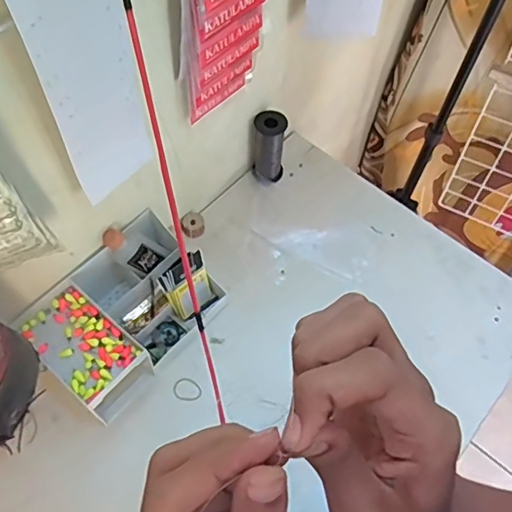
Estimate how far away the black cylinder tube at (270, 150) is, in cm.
82.7
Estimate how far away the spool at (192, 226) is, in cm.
80.8
